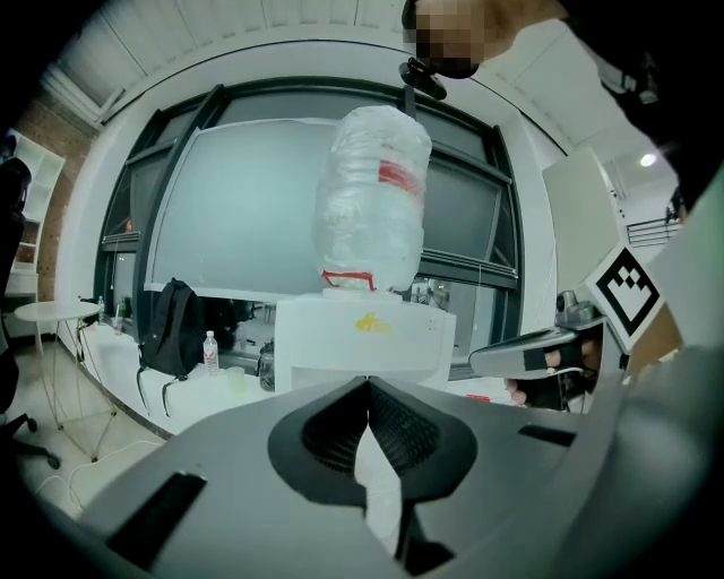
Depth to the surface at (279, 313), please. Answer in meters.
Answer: Approximately 0.231 meters.
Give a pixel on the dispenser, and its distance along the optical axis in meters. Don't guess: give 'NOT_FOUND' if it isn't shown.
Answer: (363, 338), 0.244 meters
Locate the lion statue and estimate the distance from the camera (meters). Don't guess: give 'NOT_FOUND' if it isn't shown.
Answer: NOT_FOUND
